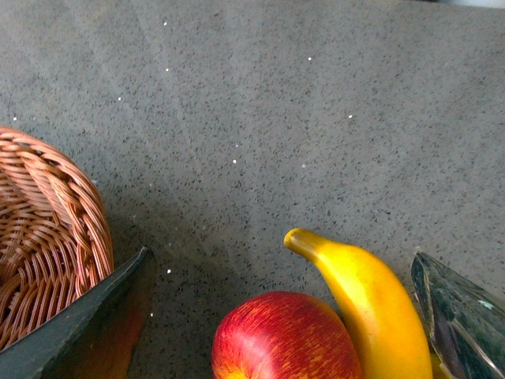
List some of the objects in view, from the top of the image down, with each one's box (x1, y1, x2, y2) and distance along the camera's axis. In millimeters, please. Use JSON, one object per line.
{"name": "brown wicker basket", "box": [0, 126, 114, 350], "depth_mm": 224}
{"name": "yellow banana", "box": [284, 228, 432, 379], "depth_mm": 173}
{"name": "red apple", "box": [211, 291, 364, 379], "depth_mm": 138}

